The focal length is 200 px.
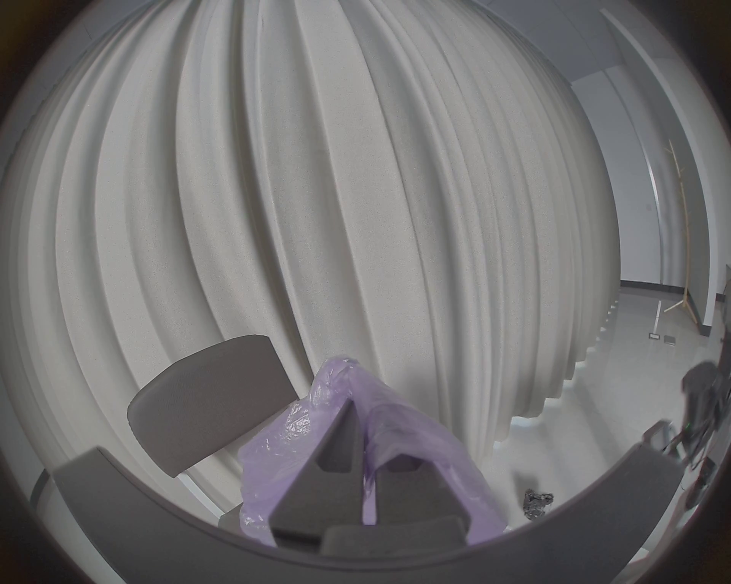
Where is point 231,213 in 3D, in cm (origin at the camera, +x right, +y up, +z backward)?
(-25.9, 15.7, -32.5)

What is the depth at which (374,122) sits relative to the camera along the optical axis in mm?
318

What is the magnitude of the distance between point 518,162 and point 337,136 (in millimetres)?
586

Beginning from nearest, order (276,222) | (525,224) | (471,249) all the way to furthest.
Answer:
(276,222) < (471,249) < (525,224)

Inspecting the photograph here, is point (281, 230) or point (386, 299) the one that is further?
point (386, 299)

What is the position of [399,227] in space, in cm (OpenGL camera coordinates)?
(6.6, 12.3, -35.8)

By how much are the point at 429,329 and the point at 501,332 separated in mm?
280

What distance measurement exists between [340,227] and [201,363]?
41.5 centimetres

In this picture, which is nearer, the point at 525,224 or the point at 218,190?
the point at 218,190

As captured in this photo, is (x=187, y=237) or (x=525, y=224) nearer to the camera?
(x=187, y=237)

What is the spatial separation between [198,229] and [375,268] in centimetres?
43.2

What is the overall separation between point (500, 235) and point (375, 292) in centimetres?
40.8

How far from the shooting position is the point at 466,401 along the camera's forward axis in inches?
17.83

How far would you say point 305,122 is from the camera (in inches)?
12.65

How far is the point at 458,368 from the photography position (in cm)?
45.2

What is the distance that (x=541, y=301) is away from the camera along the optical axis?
1.879 ft

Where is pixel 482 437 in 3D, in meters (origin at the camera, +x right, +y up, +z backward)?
(0.387, -0.471, -0.492)

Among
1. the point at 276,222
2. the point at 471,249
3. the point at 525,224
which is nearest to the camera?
the point at 276,222

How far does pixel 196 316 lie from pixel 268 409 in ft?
0.91

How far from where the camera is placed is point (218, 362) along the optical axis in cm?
35.2

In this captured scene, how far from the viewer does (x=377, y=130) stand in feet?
1.05

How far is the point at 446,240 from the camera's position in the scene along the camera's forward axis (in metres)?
0.41

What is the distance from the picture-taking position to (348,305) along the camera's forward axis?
0.40 metres
